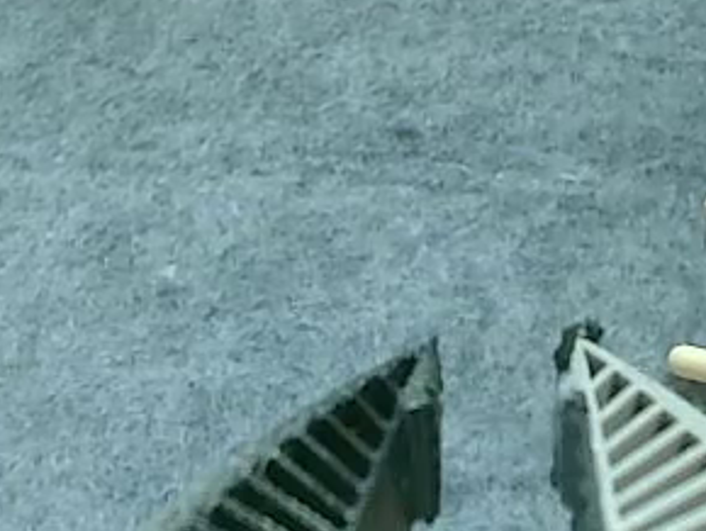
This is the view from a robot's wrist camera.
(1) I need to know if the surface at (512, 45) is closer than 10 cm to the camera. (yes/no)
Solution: no
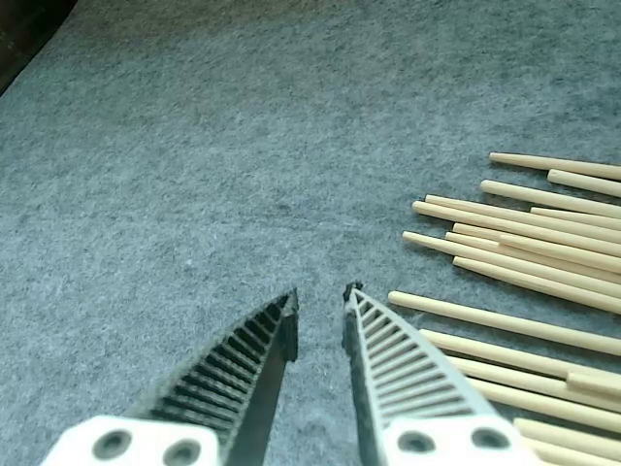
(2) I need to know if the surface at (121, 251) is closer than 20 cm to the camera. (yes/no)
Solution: no
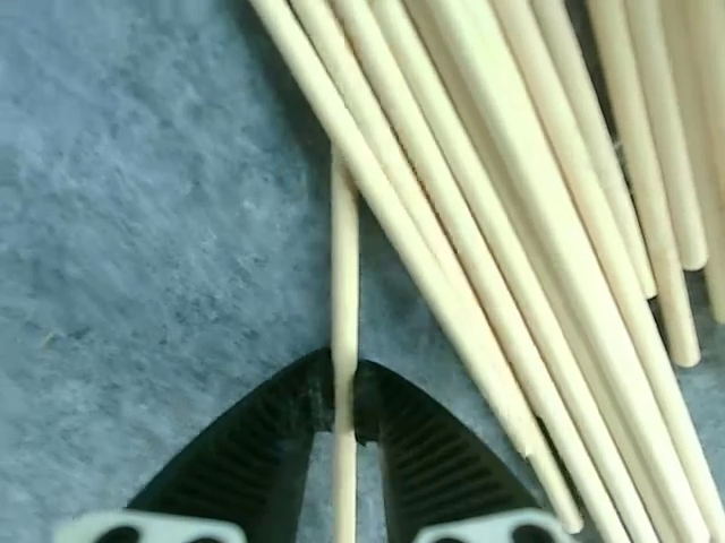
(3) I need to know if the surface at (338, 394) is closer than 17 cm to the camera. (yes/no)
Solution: yes
